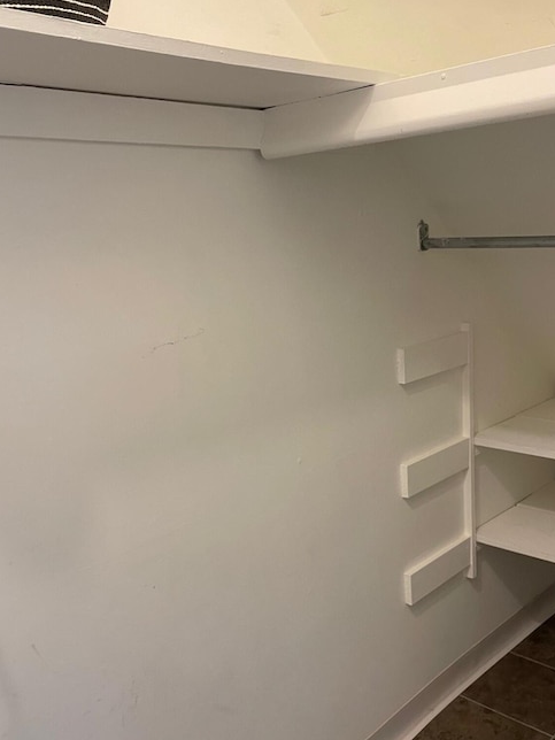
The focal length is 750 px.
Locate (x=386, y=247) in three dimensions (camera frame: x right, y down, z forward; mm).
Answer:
(273, -305, 1885)

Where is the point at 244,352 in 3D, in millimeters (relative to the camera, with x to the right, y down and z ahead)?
(-69, -37, 1586)

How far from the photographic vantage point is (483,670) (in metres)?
2.37

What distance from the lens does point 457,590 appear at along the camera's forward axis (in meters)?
2.24

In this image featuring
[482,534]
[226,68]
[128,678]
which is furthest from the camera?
[482,534]

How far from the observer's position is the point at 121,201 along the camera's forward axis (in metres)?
1.36

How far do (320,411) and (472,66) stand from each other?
841 millimetres

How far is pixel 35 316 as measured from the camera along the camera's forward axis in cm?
127

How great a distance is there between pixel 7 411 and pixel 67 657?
1.53 feet

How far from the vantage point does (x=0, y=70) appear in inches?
43.8

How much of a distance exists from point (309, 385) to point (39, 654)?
79cm

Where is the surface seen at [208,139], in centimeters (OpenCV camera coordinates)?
(-13, -44, 147)

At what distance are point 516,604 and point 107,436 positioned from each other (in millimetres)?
1741

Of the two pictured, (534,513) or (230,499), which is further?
(534,513)

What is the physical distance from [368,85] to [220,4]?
39cm

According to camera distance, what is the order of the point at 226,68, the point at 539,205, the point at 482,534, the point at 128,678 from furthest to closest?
the point at 482,534, the point at 539,205, the point at 128,678, the point at 226,68

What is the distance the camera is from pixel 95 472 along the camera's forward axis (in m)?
1.37

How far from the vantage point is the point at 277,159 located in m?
1.61

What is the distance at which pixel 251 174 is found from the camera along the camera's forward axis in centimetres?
157

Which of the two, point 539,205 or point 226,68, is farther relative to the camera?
point 539,205

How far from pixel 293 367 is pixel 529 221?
2.35 feet

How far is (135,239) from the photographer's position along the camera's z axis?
1387 mm

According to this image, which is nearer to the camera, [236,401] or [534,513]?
[236,401]
